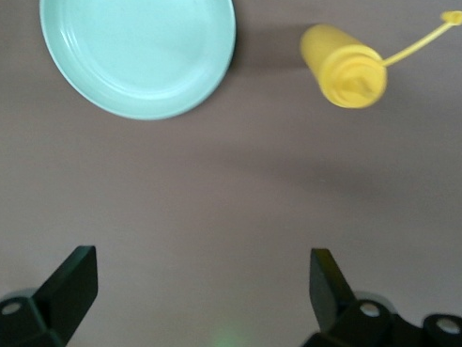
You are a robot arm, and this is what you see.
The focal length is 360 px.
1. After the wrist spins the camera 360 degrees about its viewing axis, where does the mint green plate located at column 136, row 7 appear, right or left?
left
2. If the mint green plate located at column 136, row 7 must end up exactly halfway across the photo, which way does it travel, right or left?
right
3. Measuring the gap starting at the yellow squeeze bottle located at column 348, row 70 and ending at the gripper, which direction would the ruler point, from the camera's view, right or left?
left
